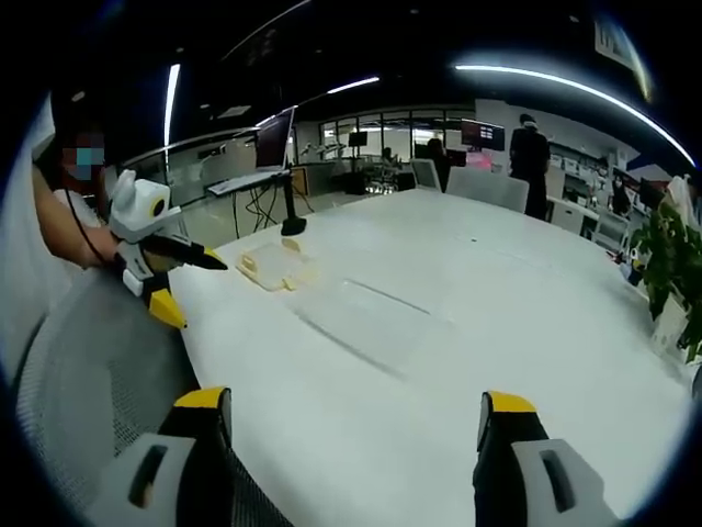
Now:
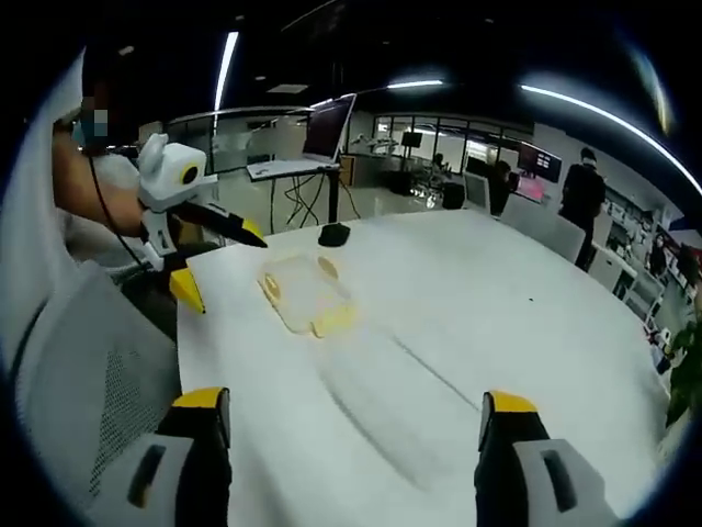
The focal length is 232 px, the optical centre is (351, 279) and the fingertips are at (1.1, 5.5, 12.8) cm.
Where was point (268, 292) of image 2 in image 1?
[245, 270]
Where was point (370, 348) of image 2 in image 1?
[334, 289]
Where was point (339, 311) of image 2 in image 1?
[306, 272]
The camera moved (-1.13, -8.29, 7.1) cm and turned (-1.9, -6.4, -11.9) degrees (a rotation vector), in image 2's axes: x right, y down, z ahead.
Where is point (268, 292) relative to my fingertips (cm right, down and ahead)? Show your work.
Same point in image 1: (245, 270)
Lens distortion: too large to triangulate
Estimated depth ≈ 32.8 cm
Right of the camera ≈ -12.4 cm
Down from the camera ≈ 1.9 cm
Offset = (right, down, depth) - fingertips = (-12.4, 1.9, 32.8) - (1.1, 5.5, 12.8) = (-13.5, -3.6, 20.0) cm
Is that point where the fingertips would close? no
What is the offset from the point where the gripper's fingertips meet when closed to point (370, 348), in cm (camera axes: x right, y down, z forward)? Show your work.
Same point in image 1: (334, 289)
Lens distortion: small
Corrected for the turn = (334, 289) rotated by (1.9, 6.4, 11.9) degrees = (359, 280)
Parallax in y = 280 - 348 = -68 px
Pixels from centre = 280 - 279 = 1 px
Depth = (focal length * move down - pixels from centre * move ahead) / parallax = (232 * (-8.29) - 1 * 7.1) / (-68) = (-1923.28 - 7.1) / (-68) = -1930.38 / (-68) = 28.4 cm
Right of the camera ≈ 2.3 cm
Down from the camera ≈ 8.7 cm
Offset = (right, down, depth) - fingertips = (2.3, 8.7, 28.4) - (1.1, 5.5, 12.8) = (1.2, 3.2, 15.6) cm
Is that point where the fingertips would close? no
